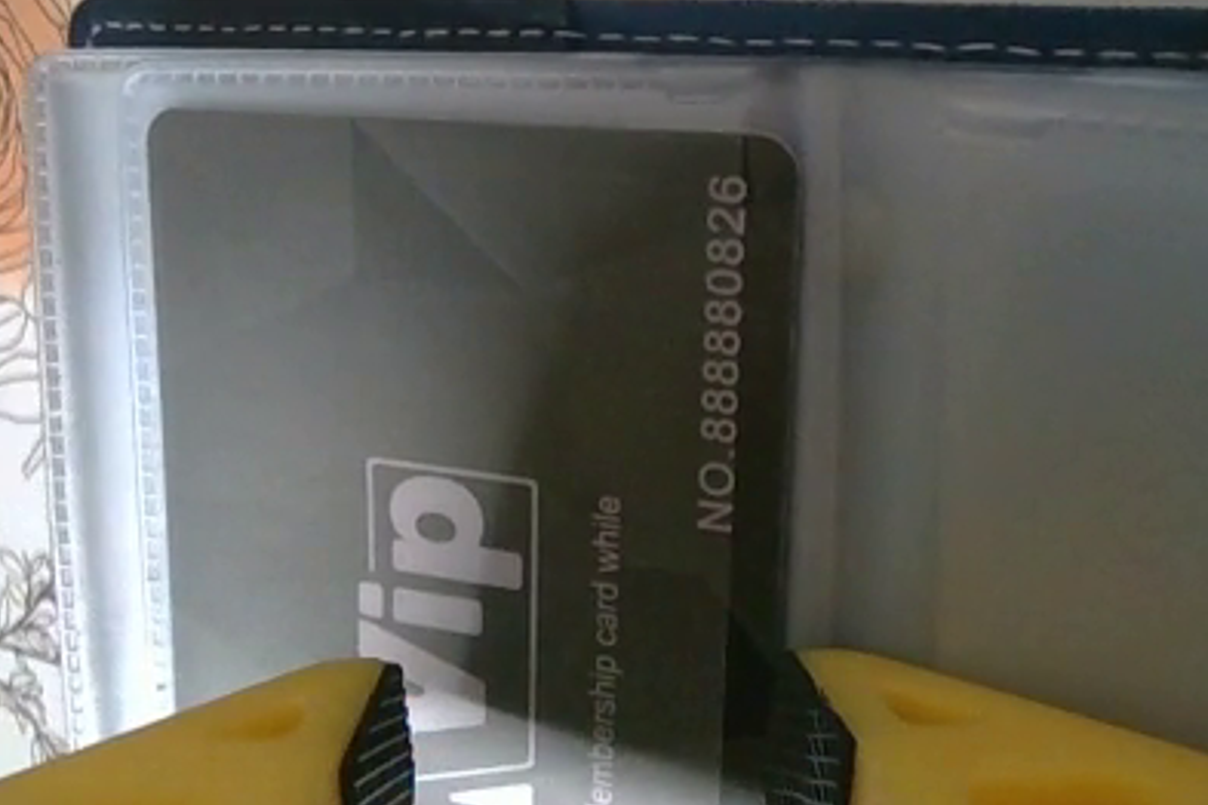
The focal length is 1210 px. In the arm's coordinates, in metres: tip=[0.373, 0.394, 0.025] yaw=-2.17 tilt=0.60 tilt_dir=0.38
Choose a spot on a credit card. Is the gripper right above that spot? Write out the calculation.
Credit card: pixel (474, 361)
Spot straight below the gripper: (599, 708)
Gap right in the picture ≈ -0.009 m
Gap up in the picture ≈ 0.027 m
Picture right, in the arm's axes = (cos(yaw), sin(yaw)) = (cos(-2.17), sin(-2.17)) = (-0.564, -0.826)
Picture up, in the arm's axes = (-sin(yaw), cos(yaw)) = (0.826, -0.564)
Move = gap right × picture right + gap up × picture up = -0.009 × (-0.564, -0.826) + 0.027 × (0.826, -0.564) = (0.027, -0.008) m
Goal = tip + move = (0.373, 0.394) + (0.027, -0.008) = (0.400, 0.386) m
Distance to move = √(0.027² + (-0.008)²) = 0.028 m
Lined up (within 0.02 m)? 0.028 ≥ 0.02, so no
